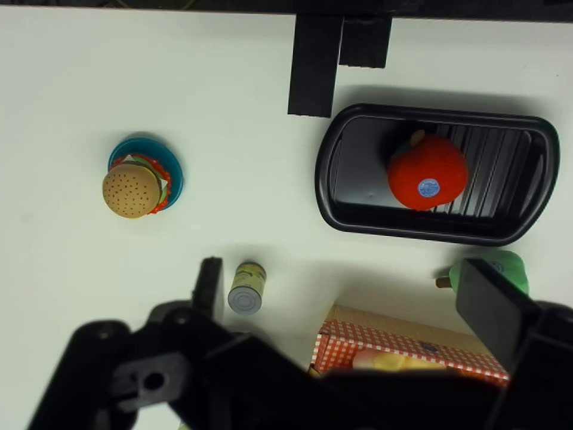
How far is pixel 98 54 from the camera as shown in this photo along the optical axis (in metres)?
0.497

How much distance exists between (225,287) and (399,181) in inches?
11.26

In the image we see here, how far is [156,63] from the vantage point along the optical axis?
0.498 metres

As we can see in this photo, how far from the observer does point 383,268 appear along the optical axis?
0.590m

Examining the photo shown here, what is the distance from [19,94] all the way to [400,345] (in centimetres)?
55.9

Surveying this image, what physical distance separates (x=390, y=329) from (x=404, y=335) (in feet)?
0.062

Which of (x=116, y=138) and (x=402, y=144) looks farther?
(x=116, y=138)

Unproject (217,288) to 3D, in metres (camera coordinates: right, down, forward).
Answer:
(-0.021, 0.023, 0.133)

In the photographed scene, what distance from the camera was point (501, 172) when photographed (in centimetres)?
52.1

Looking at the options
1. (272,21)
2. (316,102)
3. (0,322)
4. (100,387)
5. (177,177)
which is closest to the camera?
(100,387)

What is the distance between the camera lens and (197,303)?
124 millimetres

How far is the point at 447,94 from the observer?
1.621ft

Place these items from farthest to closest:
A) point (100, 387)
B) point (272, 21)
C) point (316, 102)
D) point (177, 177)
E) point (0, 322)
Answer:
1. point (0, 322)
2. point (177, 177)
3. point (316, 102)
4. point (272, 21)
5. point (100, 387)

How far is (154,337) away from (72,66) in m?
0.496

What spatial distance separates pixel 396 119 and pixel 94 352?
1.441ft

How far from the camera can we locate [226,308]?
2.075 feet

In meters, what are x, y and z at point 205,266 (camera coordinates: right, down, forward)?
(-0.027, 0.017, 0.145)

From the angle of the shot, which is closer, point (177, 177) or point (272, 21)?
point (272, 21)

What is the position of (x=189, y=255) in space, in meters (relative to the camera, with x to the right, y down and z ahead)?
(-0.135, 0.056, 0.600)

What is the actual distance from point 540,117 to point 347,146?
0.682 feet

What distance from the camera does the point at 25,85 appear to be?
1.695 feet

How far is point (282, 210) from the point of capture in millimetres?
564

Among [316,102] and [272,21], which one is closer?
[272,21]
